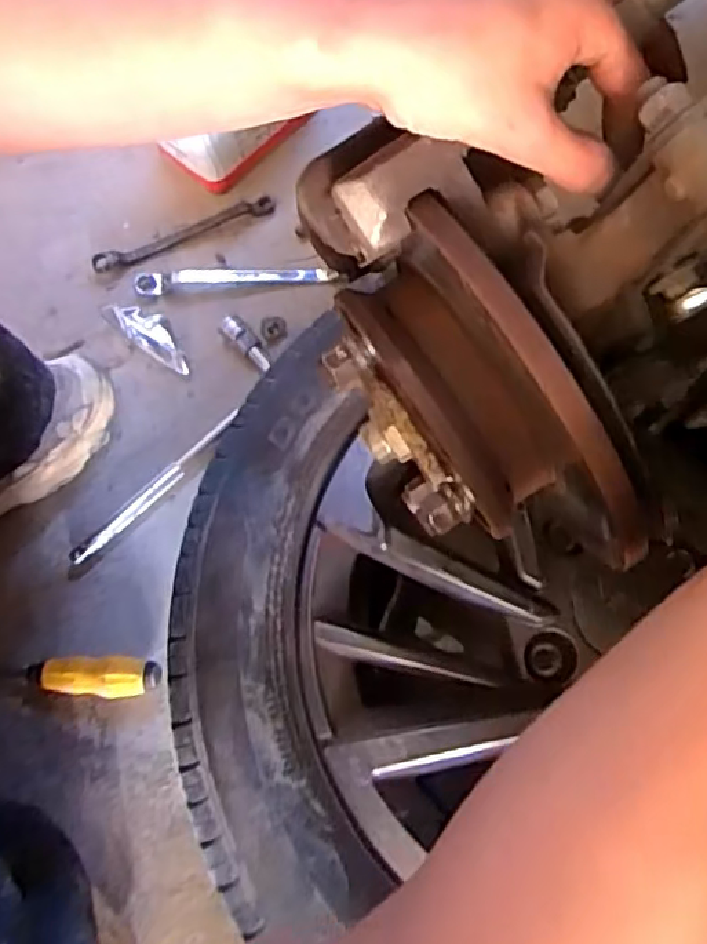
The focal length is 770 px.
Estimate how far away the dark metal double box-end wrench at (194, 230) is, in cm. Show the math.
Edge pixels: (93, 269), (275, 201)
Physical size across the view ≈ 20.3 cm
Apparent size = √((275 - 93)² + (269 - 201)²) = 194 px
Depth = focal length × physical size / apparent size = 770 × 20.3 / 194 = 80.6 cm
